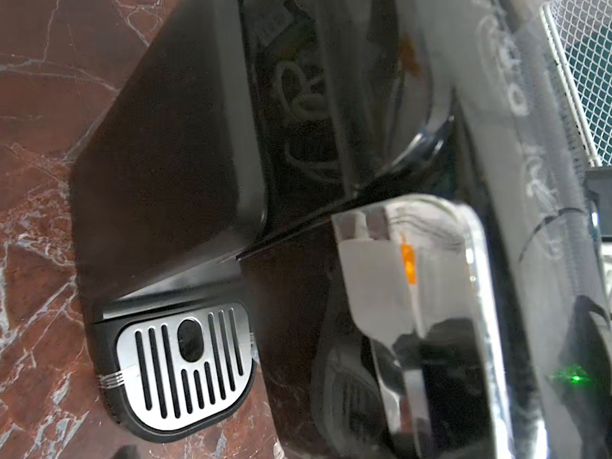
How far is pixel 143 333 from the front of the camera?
0.222m

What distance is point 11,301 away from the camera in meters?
0.196

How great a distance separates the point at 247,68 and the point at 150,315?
0.553 ft

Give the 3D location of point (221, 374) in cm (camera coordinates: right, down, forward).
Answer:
(-6.2, 9.9, 25.6)

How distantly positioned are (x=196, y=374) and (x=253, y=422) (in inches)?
3.30

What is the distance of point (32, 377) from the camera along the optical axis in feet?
0.642

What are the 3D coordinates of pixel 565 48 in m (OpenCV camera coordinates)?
(0.198, -0.131, 0.332)

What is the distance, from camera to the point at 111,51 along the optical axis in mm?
278

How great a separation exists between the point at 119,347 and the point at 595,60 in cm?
40.9

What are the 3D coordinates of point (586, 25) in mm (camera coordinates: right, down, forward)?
(214, -147, 334)

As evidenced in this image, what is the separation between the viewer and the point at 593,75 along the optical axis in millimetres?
337

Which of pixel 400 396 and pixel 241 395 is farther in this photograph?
pixel 241 395

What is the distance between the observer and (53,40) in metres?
0.248

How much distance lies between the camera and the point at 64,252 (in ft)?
0.731

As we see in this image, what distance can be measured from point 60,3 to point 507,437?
1.131 feet

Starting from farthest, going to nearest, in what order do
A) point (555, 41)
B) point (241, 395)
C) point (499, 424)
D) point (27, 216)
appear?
point (555, 41) > point (241, 395) > point (27, 216) > point (499, 424)

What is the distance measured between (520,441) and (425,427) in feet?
0.061

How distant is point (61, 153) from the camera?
0.235 m

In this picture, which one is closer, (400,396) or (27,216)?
(400,396)

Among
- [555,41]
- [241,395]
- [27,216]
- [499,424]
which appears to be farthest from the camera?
[555,41]

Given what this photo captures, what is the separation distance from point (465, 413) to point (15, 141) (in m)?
0.274

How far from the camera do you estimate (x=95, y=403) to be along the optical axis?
0.216m

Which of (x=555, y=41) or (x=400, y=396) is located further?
(x=555, y=41)
